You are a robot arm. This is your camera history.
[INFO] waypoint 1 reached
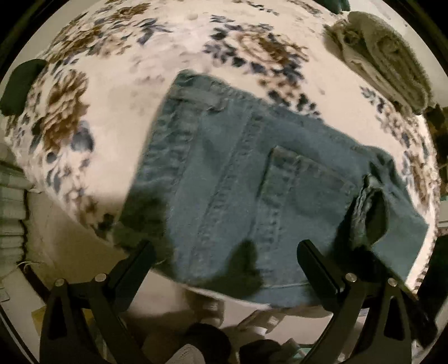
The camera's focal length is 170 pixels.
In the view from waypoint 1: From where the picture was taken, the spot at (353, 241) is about 144 mm away.
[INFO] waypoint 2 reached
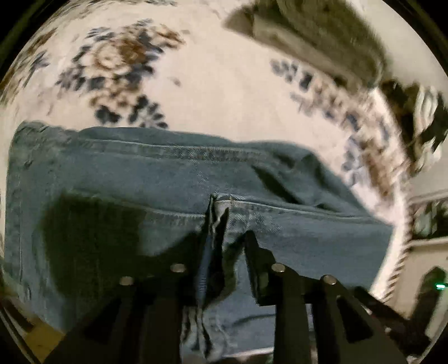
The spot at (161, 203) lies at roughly 108 mm from the camera.
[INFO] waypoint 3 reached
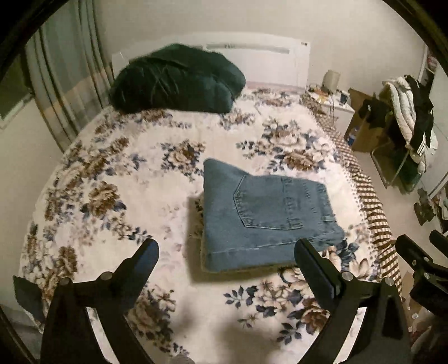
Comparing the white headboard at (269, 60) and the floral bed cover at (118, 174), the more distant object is the white headboard.
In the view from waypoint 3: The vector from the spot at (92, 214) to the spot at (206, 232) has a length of 430 mm.
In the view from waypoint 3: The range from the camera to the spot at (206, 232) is 257 mm.
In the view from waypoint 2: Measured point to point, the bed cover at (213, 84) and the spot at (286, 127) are 87 mm apart.
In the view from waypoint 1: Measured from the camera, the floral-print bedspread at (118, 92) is 149 mm away.
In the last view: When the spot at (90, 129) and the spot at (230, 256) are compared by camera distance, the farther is the spot at (90, 129).
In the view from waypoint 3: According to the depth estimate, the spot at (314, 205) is 304 mm from the camera.
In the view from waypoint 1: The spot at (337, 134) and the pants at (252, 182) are 126 mm apart.
